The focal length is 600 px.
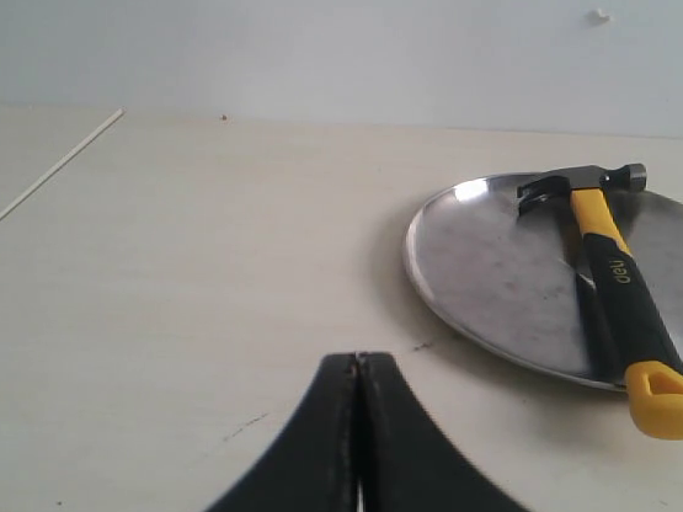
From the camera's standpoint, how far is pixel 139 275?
1.513 ft

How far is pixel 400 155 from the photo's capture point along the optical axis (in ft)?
2.07

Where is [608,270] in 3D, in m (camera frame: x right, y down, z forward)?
(0.176, 0.009, 0.400)

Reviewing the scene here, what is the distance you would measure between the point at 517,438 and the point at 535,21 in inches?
17.66

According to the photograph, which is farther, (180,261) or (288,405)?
(180,261)

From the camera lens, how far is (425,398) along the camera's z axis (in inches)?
14.09

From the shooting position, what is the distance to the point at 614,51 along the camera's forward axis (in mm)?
617

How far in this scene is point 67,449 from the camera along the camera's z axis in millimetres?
332

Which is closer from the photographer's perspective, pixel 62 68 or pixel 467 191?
pixel 467 191

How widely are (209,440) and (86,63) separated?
21.14 inches

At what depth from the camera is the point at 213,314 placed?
1.386ft

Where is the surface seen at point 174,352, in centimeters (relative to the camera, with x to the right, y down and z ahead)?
(-10.6, 6.1, 39.1)

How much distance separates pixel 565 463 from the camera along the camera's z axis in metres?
0.32

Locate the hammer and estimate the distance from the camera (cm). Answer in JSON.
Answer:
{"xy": [618, 291], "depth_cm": 37.9}

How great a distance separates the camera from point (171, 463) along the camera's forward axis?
324 millimetres

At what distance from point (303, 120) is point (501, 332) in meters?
0.40

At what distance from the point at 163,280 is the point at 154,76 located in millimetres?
344

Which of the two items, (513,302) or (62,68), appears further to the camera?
(62,68)

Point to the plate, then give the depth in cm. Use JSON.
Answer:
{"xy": [489, 265], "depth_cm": 46.2}
